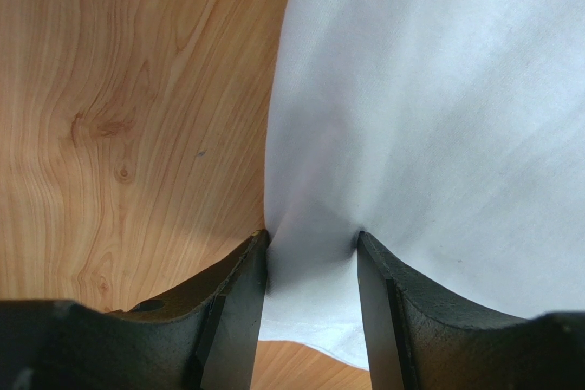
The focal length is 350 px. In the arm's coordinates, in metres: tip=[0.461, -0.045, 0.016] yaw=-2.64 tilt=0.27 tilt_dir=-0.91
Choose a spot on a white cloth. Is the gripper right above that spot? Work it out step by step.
White cloth: pixel (463, 131)
Going straight down, the gripper lands at: (313, 243)
Gap right in the picture ≈ 0.052 m
Gap up in the picture ≈ 0.050 m
Picture right, in the arm's axes = (cos(yaw), sin(yaw)) = (cos(-2.64), sin(-2.64)) = (-0.877, -0.481)
Picture up, in the arm's axes = (-sin(yaw), cos(yaw)) = (0.481, -0.877)
Move = gap right × picture right + gap up × picture up = 0.052 × (-0.877, -0.481) + 0.050 × (0.481, -0.877) = (-0.022, -0.069) m
New position = tip + move = (0.461, -0.045) + (-0.022, -0.069) = (0.439, -0.114) m
Distance to move = √((-0.022)² + (-0.069)²) = 0.072 m
Lined up (within 0.02 m)? 0.072 ≥ 0.02, so no
